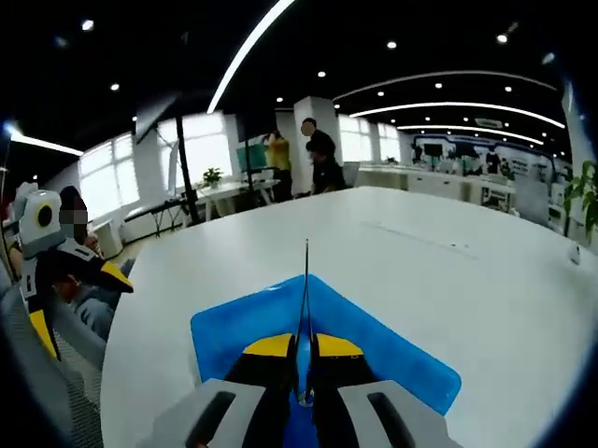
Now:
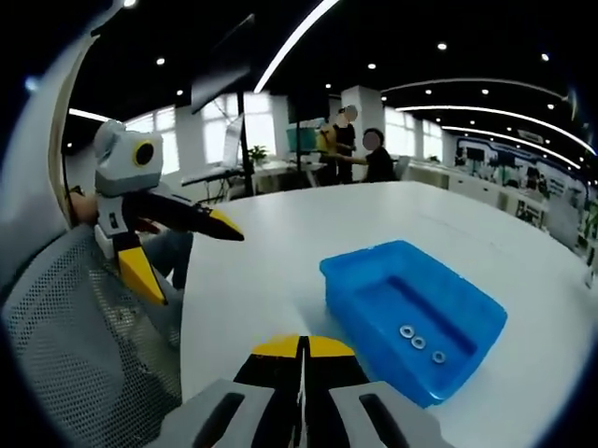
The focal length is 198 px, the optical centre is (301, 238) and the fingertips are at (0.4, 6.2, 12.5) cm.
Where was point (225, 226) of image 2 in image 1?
[114, 278]
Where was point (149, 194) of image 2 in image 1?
[58, 251]
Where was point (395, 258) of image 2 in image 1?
[303, 296]
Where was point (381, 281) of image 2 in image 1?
[286, 325]
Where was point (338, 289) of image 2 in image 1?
[208, 349]
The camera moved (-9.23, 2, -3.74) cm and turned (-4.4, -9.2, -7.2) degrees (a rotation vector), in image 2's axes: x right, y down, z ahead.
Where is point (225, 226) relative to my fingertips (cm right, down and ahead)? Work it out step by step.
In image 1: (114, 278)
Lens distortion: too large to triangulate
Estimated depth ~ 20.6 cm
Right of the camera ~ -8.4 cm
Down from the camera ~ -1.4 cm
From the fingertips = (right, down, depth) - fingertips = (-8.4, -1.4, 20.6) - (0.4, 6.2, 12.5) = (-8.8, -7.6, 8.1) cm
Between the fingers? no
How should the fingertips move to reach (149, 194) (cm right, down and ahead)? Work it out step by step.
In image 1: (58, 251)
Lens distortion: too large to triangulate
Estimated depth ~ 16.1 cm
Right of the camera ~ -16.2 cm
Down from the camera ~ -4.7 cm
From the fingertips = (right, down, depth) - fingertips = (-16.2, -4.7, 16.1) - (0.4, 6.2, 12.5) = (-16.6, -10.9, 3.6) cm
Between the fingers? no
